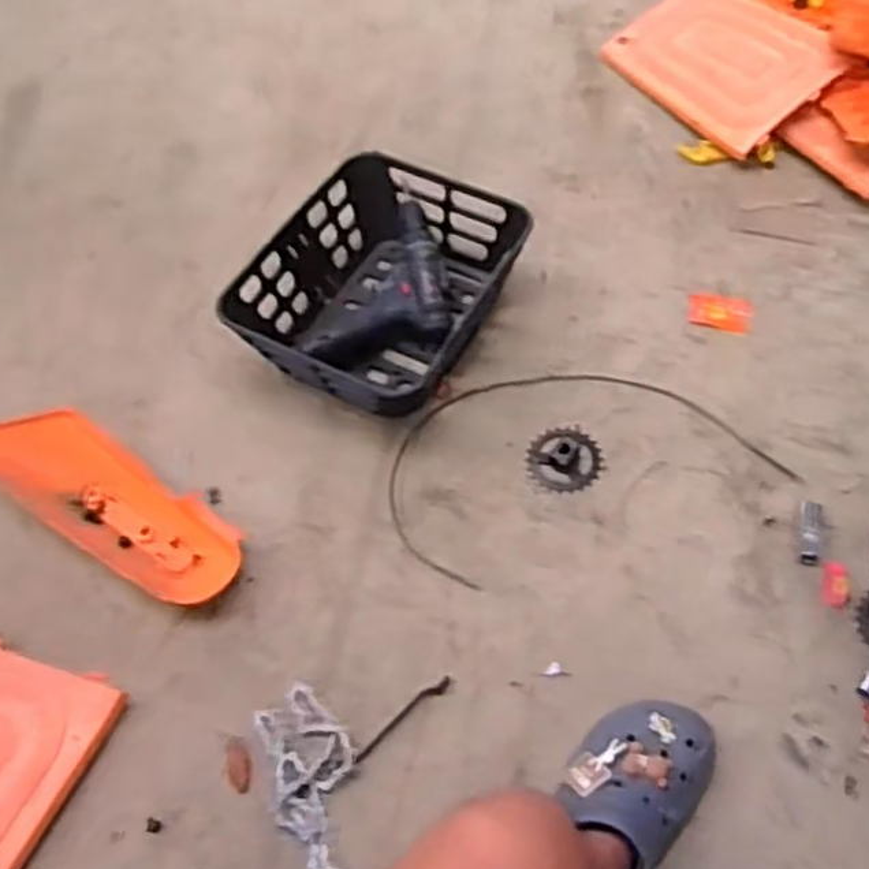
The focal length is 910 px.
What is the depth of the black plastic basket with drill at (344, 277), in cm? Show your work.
Opposite edges: (443, 175), (302, 382)
Physical size ~ 30.2 cm
Size in pixels = sqrt((443 - 302)**2 + (382 - 175)**2) = 250 px
Depth = focal length * physical size / size in pixels = 910 * 30.2 / 250 = 109.9 cm
